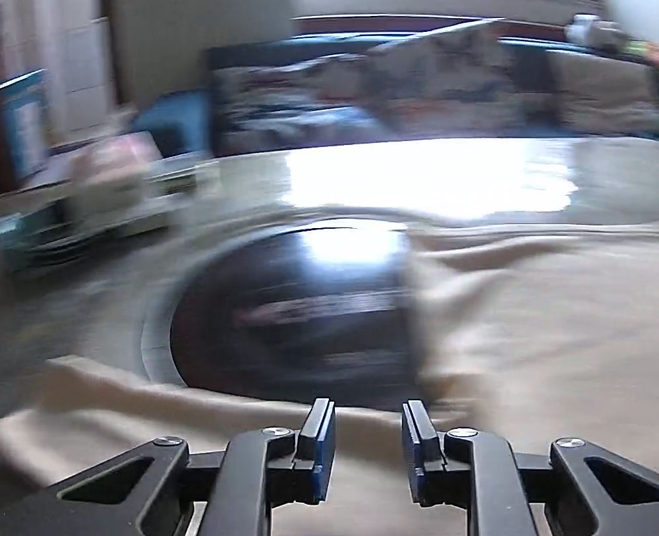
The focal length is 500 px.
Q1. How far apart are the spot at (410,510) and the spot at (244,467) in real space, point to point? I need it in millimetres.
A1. 116 millimetres

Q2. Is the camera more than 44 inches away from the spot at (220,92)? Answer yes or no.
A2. Yes

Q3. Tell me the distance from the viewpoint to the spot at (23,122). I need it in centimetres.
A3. 272.8 centimetres

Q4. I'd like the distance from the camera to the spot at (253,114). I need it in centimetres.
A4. 174.1 centimetres

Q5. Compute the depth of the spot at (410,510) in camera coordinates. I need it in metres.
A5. 0.175 metres

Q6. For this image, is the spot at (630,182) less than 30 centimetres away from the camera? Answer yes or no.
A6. No

